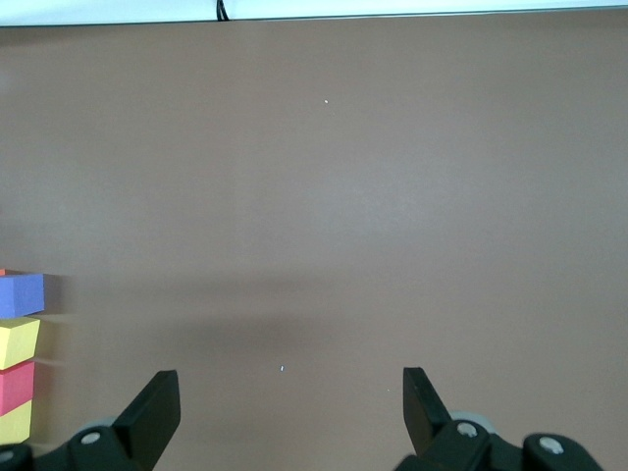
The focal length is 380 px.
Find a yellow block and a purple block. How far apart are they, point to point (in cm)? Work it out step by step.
Yellow block: at (18, 333), depth ~ 57.2 cm
Purple block: at (21, 289), depth ~ 56.6 cm
Gap in the image plane ~ 6.7 cm
Depth gap = 57.2 - 56.6 = 0.6 cm
Distance = sqrt(gap in the image plane**2 + depth gap**2) = sqrt(6.7**2 + 0.6**2) = 6.7 cm
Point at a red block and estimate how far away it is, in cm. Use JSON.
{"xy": [16, 378], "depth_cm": 57.8}
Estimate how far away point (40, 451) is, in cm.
61.4
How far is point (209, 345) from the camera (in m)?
0.607
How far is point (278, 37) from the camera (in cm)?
60.0
